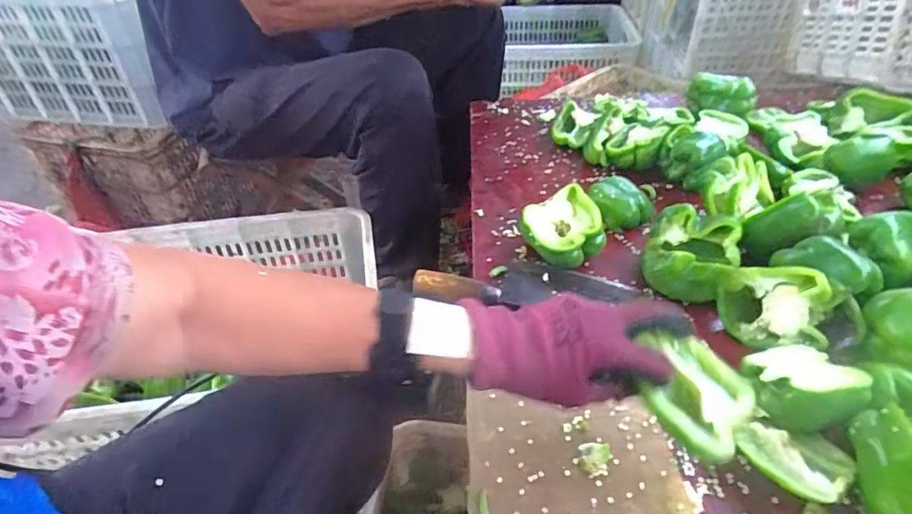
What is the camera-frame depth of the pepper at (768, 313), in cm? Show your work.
Opposite edges: (716, 306), (834, 306)
Actual span parallel to the image plane ~ 12.0 cm
Span in pixels = 834 - 716 = 118 px
Focal length ~ 520 px
Distance = focal length * actual span / span in pixels = 520 * 12.0 / 118 = 52.9 cm
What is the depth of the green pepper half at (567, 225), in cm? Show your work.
Opposite edges: (528, 245), (599, 209)
Actual span parallel to the image plane ~ 9.8 cm
Span in pixels = sqrt((599 - 528)**2 + (245 - 209)**2) = 80 px
Distance = focal length * actual span / span in pixels = 520 * 9.8 / 80 = 63.7 cm
